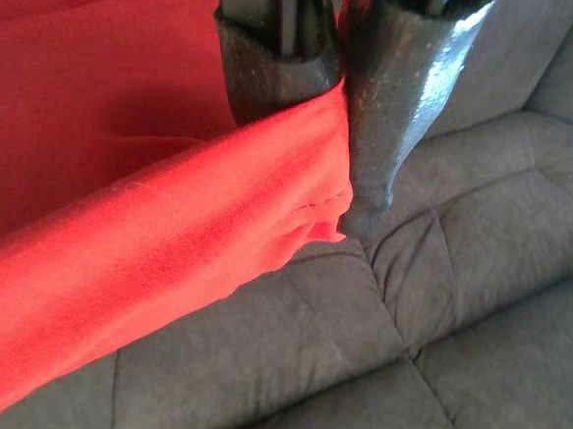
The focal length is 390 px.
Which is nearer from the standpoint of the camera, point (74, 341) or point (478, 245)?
point (74, 341)

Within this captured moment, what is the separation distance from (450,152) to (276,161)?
2.431ft

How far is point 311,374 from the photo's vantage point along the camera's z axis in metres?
0.55

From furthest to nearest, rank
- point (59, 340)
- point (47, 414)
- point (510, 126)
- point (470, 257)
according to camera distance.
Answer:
1. point (510, 126)
2. point (470, 257)
3. point (47, 414)
4. point (59, 340)

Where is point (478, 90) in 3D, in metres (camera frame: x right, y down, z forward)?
(0.349, -0.226, 0.706)

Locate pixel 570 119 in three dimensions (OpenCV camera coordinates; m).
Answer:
(0.598, -0.201, 0.812)

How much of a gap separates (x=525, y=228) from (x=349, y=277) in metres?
0.34

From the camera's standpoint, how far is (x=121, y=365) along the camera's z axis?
498 mm

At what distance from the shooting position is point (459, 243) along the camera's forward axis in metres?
0.66

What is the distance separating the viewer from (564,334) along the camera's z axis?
0.59 metres

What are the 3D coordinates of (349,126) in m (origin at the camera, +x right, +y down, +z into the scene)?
(0.010, -0.014, 0.064)

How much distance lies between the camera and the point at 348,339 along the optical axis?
58.1 cm

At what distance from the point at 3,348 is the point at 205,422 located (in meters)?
0.51

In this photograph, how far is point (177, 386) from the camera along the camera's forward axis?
0.50 meters

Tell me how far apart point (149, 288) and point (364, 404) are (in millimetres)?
545

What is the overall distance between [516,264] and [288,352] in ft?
1.39

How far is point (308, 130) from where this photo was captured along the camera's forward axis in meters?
0.06

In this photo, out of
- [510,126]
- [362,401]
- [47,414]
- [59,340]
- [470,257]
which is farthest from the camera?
[510,126]

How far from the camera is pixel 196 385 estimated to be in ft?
1.66

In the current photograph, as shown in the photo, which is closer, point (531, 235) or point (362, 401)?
point (362, 401)

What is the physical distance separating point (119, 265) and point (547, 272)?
78.1cm

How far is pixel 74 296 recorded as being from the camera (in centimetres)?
6.1
